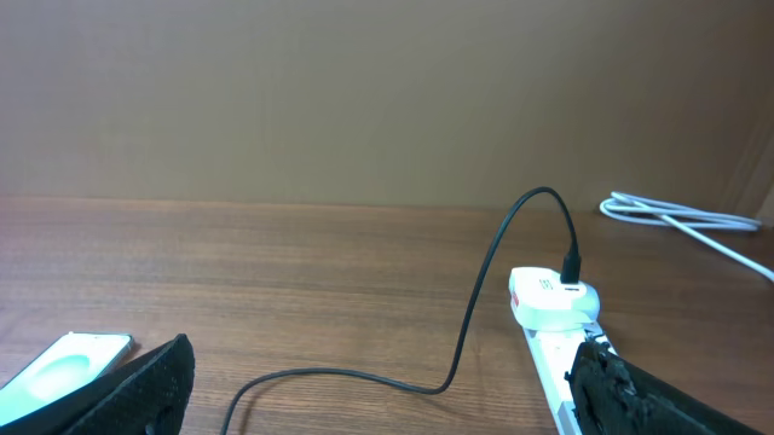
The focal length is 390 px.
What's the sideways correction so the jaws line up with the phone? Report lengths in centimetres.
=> Left: 25.9 centimeters
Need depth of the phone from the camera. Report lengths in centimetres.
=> 33.2 centimeters
